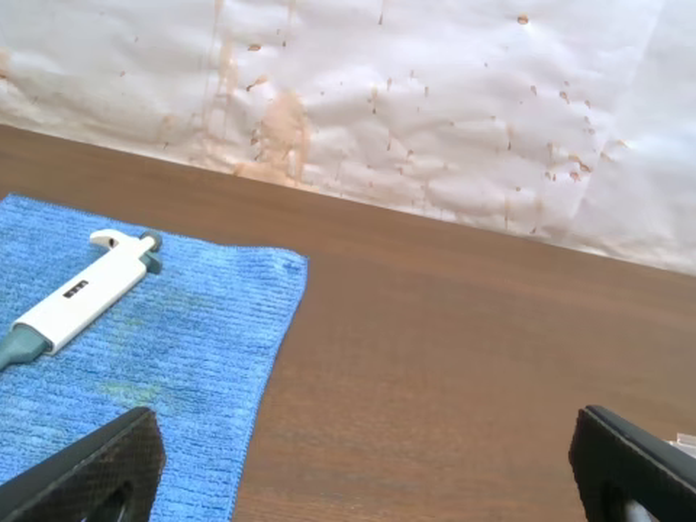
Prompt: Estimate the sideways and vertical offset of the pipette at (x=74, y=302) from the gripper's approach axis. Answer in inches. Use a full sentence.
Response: The in-plane displacement from the gripper axis to the pipette at (x=74, y=302) amounts to 8.0 inches left and 3.6 inches down.

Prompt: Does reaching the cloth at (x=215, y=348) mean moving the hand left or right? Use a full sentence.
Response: To reach the cloth at (x=215, y=348), the hand has to go left.

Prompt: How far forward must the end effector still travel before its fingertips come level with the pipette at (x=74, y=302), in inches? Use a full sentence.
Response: For the fingertips to be even with the pipette at (x=74, y=302), the arm must advance 7.4 inches.

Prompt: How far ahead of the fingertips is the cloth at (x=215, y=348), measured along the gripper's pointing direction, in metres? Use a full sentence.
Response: The along-axis distance from the fingertips to the cloth at (x=215, y=348) works out to 0.196 metres.

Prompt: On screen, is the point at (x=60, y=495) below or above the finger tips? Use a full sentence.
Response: The point at (x=60, y=495) appears below the finger tips in the photo.

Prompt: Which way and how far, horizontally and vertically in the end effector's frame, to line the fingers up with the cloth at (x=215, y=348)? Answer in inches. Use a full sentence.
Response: The in-plane displacement from the gripper axis to the cloth at (x=215, y=348) amounts to 4.5 inches left and 5.2 inches down.

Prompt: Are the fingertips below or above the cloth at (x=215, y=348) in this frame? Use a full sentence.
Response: The fingertips appear below the cloth at (x=215, y=348) in the frame.

